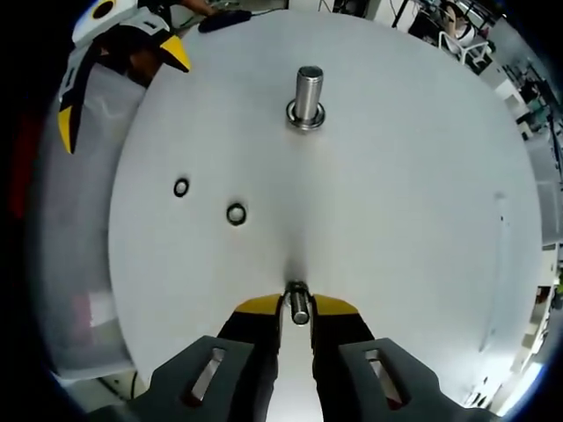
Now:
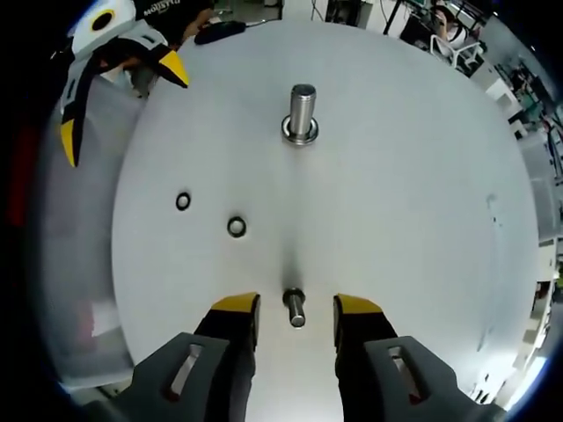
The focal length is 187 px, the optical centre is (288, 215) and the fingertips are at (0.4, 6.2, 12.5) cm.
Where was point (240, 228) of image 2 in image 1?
[240, 216]
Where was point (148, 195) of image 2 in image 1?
[146, 181]
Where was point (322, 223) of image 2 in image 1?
[327, 213]
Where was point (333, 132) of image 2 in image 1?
[340, 119]
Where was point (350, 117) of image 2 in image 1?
[357, 104]
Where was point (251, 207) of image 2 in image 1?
[251, 193]
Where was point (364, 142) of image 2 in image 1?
[371, 131]
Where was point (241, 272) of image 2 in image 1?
[241, 263]
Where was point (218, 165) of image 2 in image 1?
[219, 150]
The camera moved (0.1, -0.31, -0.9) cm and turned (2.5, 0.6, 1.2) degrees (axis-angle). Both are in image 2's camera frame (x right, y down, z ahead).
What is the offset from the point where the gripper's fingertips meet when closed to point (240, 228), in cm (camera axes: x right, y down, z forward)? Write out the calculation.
In image 1: (240, 216)
Lens distortion: small
With the camera's turn undone = (240, 216) rotated by (-2.5, -0.6, -1.2) degrees = (238, 225)
Parallax in y = 225 − 228 = -3 px, too small to triangulate
Depth by eye ≈ 16.1 cm
Right of the camera = (x − centre x) × depth ÷ focal length = (240 − 288) × 16.1 ÷ 187 = -4.1 cm
Down from the camera = (y − centre y) × depth ÷ focal length = (228 − 215) × 16.1 ÷ 187 = 1.1 cm
Offset = (right, down, depth) − fingertips = (-4.1, 1.1, 16.1) − (0.4, 6.2, 12.5) = (-4.5, -5.1, 3.6) cm
Between the fingers? no
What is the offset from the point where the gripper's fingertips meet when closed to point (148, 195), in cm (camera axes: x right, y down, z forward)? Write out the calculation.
In image 1: (146, 181)
Lens distortion: too large to triangulate
Depth by eye ≈ 16.7 cm
Right of the camera ≈ -15.8 cm
Down from the camera ≈ -2.2 cm
Offset = (right, down, depth) − fingertips = (-15.8, -2.2, 16.7) − (0.4, 6.2, 12.5) = (-16.2, -8.4, 4.2) cm
Between the fingers? no
